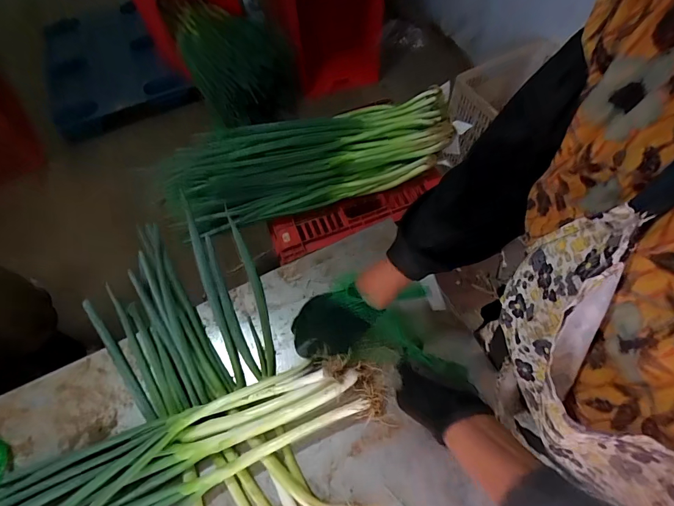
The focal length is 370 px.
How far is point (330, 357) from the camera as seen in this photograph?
20.08 inches

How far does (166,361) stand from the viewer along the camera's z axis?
582 mm

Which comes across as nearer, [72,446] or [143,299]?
[72,446]

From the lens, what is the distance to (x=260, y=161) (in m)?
0.788

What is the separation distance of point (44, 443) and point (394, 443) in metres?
0.503

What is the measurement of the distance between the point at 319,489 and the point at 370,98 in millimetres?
1999

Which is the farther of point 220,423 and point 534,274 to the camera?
point 220,423

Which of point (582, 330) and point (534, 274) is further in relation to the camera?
point (534, 274)

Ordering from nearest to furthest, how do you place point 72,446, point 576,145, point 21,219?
point 576,145, point 72,446, point 21,219

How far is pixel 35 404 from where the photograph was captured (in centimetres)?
55.7

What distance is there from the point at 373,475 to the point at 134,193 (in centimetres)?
196.8

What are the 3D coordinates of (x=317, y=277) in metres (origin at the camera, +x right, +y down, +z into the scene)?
(-0.035, 0.043, 0.638)

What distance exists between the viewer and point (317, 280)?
0.636 meters

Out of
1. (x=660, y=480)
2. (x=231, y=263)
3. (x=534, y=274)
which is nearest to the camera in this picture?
(x=660, y=480)

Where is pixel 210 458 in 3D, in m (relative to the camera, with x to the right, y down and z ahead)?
(-0.174, 0.283, 0.504)

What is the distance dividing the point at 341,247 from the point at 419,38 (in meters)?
1.829

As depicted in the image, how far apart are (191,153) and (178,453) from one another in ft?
1.824

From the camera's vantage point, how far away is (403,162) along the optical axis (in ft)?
2.886

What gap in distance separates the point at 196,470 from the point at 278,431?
12.3 cm

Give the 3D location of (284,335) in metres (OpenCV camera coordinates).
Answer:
(-0.085, 0.133, 0.593)

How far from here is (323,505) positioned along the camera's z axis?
464 millimetres

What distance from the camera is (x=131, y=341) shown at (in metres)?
0.600

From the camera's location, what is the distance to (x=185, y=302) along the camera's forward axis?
0.620 metres
